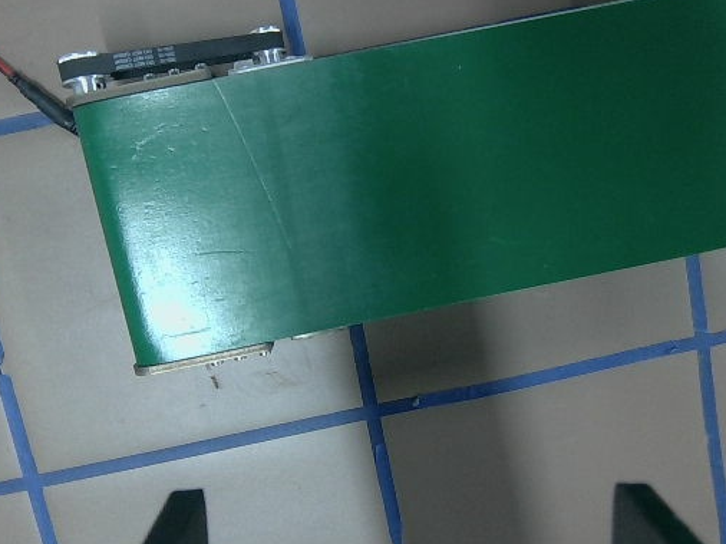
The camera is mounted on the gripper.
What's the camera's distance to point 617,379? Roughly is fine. 48 cm
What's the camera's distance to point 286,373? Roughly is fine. 46 cm
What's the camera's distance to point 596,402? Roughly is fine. 48 cm
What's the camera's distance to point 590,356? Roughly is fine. 47 cm
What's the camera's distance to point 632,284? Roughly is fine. 47 cm
